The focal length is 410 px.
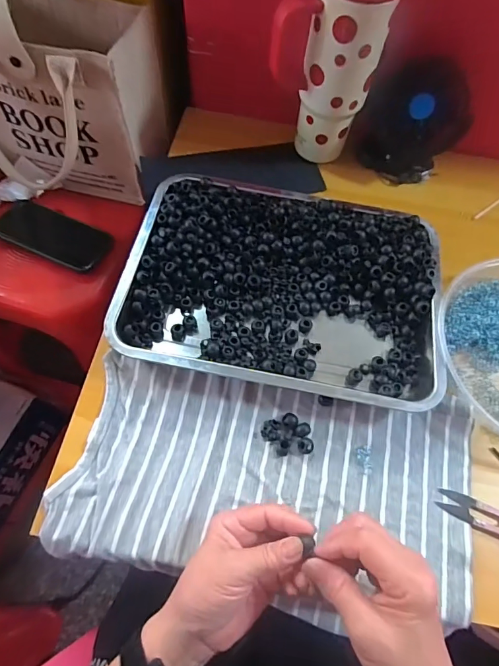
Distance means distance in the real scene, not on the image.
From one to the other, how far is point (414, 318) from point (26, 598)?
863mm

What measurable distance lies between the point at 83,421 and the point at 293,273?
28.3 cm

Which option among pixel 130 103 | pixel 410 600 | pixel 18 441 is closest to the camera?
pixel 410 600

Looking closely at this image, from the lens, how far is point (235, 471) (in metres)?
0.403

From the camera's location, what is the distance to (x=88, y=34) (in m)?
0.515

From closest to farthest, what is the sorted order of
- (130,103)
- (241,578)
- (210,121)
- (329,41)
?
(241,578) < (329,41) < (130,103) < (210,121)

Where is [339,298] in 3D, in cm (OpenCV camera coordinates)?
(10.5, -3.9, 47.9)

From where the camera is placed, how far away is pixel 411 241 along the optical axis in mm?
482

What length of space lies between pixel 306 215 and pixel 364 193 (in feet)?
0.466

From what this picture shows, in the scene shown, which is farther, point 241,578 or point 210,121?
point 210,121

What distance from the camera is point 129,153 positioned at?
55.9 cm

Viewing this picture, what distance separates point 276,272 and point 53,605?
2.573 ft

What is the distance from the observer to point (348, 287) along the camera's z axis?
0.486 meters

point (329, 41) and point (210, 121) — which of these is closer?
point (329, 41)

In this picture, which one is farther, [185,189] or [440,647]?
[185,189]

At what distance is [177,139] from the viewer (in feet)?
1.949

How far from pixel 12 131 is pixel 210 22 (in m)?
0.301

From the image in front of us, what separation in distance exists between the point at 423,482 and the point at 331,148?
43.6cm

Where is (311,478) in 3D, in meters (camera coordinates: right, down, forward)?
(0.061, 0.142, 0.403)

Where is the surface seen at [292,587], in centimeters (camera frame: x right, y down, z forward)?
(3.3, 19.8, 32.1)

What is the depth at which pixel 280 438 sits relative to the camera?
1.365 feet

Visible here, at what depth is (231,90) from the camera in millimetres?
569

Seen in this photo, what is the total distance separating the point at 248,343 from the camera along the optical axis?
0.452 m
